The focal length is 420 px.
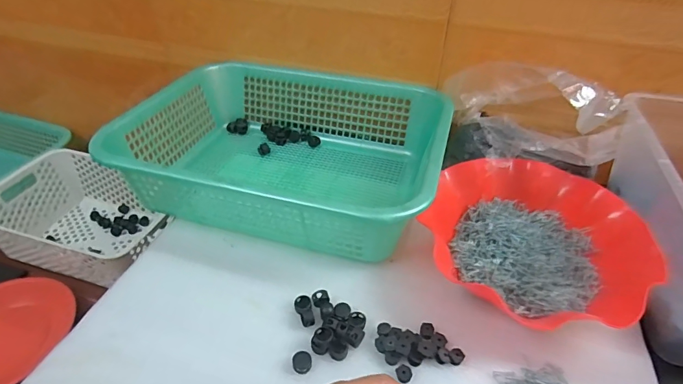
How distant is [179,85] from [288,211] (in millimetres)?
300

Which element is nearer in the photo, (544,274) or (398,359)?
(398,359)

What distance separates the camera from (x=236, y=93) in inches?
26.76

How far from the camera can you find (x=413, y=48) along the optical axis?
57.8 centimetres

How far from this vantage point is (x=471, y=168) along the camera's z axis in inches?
19.80

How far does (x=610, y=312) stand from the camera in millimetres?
370

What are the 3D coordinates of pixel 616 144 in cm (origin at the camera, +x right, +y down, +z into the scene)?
(33.9, -5.9, 51.8)

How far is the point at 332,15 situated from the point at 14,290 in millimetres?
644

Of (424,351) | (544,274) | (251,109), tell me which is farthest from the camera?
(251,109)

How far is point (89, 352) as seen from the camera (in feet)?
1.264

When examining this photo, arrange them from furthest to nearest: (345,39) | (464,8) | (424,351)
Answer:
(345,39)
(464,8)
(424,351)

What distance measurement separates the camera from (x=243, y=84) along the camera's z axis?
67.7 centimetres

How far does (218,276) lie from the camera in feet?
1.481

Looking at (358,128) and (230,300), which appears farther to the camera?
(358,128)

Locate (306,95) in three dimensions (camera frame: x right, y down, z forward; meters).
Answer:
(-0.054, -0.150, 0.655)

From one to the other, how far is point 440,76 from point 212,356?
45.2 cm

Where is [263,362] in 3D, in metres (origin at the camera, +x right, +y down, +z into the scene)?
(-0.071, 0.154, 0.380)

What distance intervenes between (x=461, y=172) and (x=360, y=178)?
146 millimetres

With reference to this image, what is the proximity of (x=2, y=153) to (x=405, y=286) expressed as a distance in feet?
3.661

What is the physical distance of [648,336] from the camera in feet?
1.324

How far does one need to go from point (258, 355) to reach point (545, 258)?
1.013ft

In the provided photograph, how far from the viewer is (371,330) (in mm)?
403
